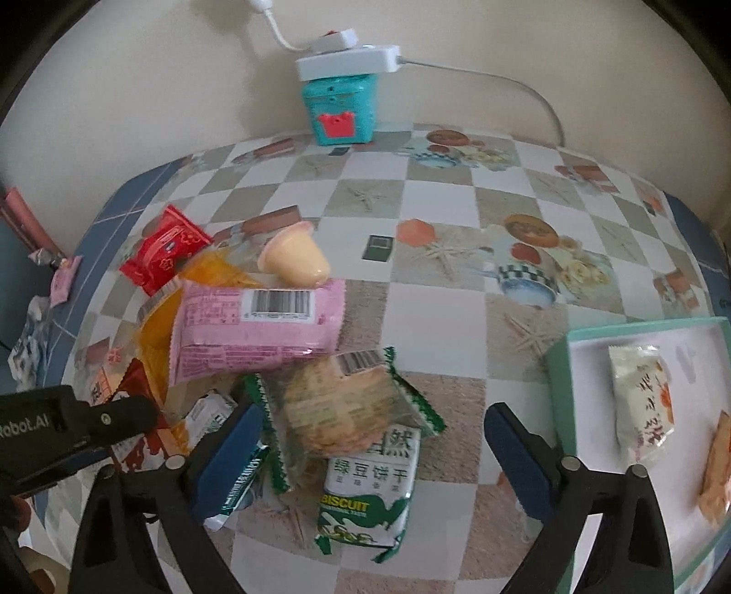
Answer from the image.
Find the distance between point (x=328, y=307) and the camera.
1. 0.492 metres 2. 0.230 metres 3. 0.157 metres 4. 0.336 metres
3. 0.157 metres
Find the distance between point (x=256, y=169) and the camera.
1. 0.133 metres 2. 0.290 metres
2. 0.290 metres
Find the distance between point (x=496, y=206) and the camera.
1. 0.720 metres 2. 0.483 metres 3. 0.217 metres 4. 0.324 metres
3. 0.217 metres
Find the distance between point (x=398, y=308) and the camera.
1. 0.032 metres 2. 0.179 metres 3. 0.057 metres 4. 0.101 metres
2. 0.179 metres
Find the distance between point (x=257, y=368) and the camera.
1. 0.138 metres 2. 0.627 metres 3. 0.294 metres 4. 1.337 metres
1. 0.138 metres
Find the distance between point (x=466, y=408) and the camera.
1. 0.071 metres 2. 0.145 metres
2. 0.145 metres
